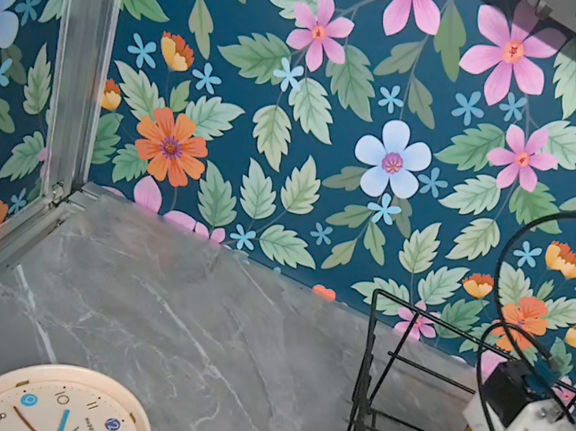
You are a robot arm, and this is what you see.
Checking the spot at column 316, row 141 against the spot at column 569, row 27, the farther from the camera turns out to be the spot at column 316, row 141.
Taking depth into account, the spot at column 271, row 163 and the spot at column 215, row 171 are 7.1 cm apart.
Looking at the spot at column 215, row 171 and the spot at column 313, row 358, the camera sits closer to the spot at column 313, row 358.
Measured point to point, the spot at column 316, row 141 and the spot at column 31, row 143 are 31.7 cm apart.
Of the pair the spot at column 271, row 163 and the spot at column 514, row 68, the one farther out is the spot at column 271, row 163.
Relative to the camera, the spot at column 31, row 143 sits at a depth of 65.0 cm.
